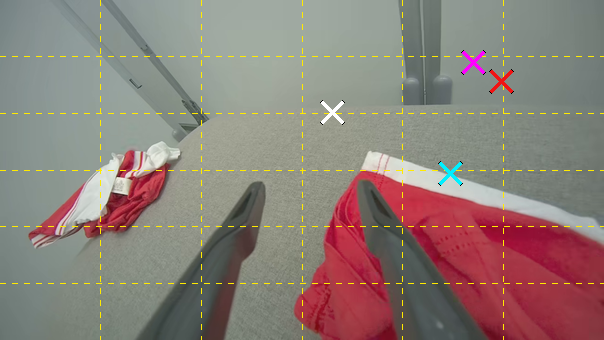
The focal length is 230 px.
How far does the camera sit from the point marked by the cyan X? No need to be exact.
approx. 0.21 m
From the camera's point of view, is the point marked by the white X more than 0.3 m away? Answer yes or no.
yes
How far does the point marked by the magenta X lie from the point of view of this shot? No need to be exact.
approx. 0.46 m
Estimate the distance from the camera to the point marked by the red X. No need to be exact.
approx. 0.46 m
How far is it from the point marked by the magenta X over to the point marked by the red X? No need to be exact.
approx. 0.07 m
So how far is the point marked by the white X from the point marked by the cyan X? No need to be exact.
approx. 0.20 m
